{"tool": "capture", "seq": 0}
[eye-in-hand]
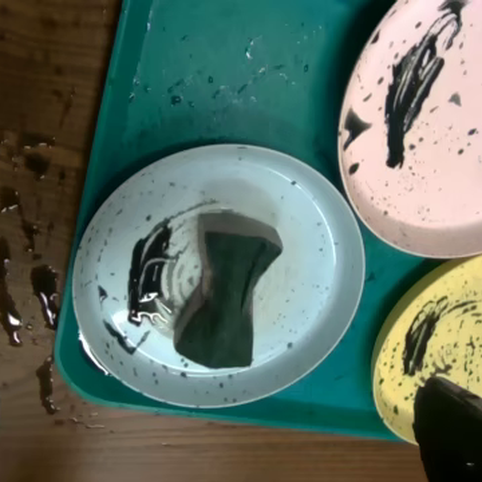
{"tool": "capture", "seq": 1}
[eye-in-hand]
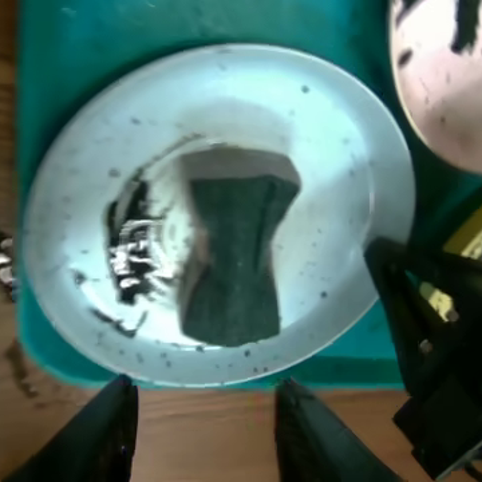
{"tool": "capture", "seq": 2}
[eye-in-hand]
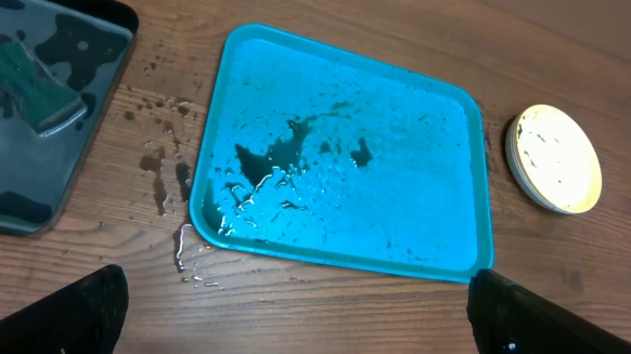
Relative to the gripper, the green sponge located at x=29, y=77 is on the left.
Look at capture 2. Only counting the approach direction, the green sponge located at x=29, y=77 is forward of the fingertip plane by 0.300 m.
